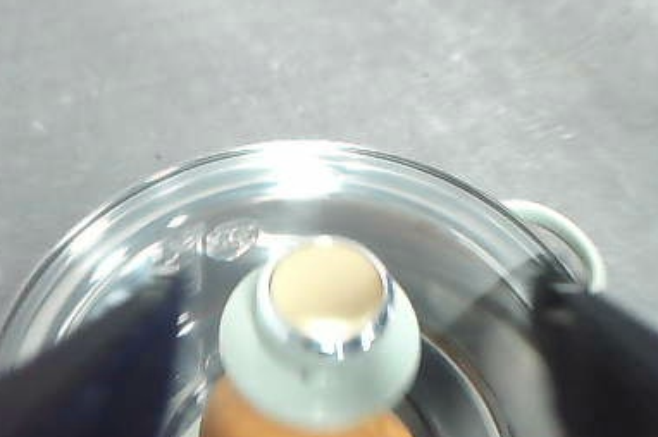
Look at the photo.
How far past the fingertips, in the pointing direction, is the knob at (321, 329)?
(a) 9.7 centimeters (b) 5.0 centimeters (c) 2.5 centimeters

(a) 9.7 centimeters

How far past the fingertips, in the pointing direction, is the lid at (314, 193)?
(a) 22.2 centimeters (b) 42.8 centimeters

(a) 22.2 centimeters

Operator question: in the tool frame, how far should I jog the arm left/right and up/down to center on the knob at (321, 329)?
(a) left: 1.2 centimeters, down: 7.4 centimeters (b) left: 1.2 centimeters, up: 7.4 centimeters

(a) left: 1.2 centimeters, down: 7.4 centimeters

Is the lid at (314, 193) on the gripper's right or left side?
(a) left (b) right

(a) left

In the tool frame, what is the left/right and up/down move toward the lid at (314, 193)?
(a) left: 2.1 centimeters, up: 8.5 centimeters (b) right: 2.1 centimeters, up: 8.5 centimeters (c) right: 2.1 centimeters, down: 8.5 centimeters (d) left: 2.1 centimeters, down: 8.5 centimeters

(d) left: 2.1 centimeters, down: 8.5 centimeters

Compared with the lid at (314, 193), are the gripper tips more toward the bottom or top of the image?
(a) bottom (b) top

(a) bottom

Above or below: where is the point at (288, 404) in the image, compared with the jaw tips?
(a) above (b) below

(b) below

